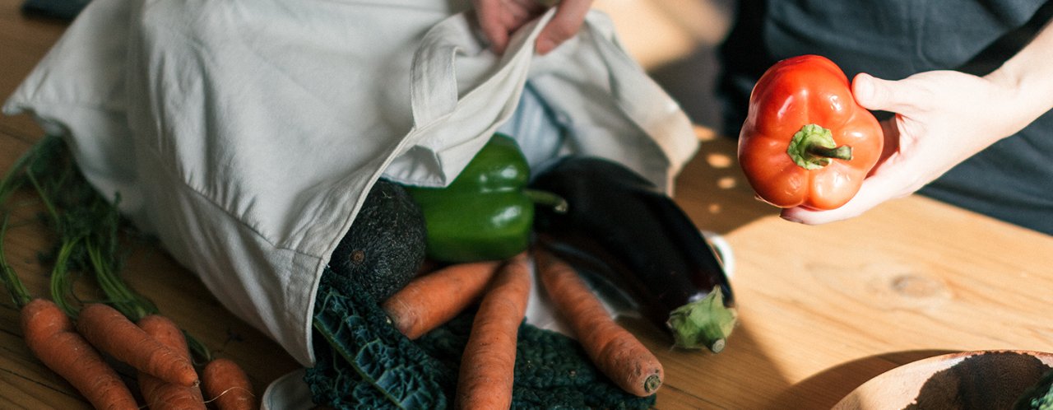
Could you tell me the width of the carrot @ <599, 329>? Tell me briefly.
0.026 m wide.
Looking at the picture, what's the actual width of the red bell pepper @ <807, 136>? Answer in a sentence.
I'd estimate 0.086 m.
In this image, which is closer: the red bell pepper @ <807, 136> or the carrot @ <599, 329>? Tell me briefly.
Looks like the red bell pepper.
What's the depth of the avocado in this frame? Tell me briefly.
Approximately 0.754 m.
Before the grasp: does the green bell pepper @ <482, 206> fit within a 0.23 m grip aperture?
Yes.
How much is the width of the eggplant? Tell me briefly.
0.070 m or so.
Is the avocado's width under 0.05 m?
No.
